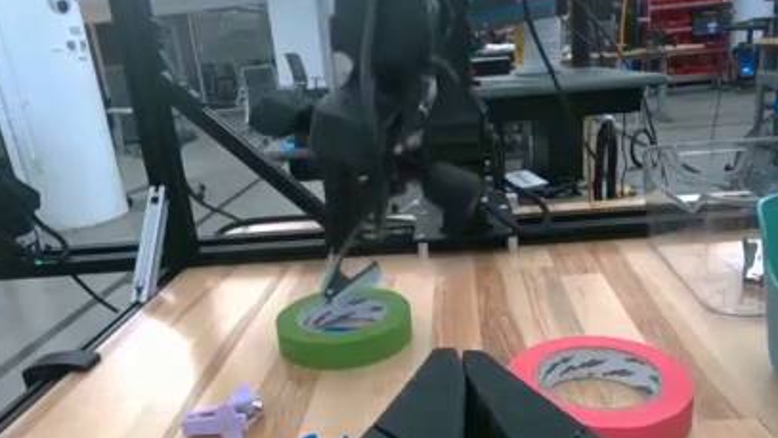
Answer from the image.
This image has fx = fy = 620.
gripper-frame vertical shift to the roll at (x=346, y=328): Down 18 cm.
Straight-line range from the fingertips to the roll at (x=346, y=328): 42 cm.
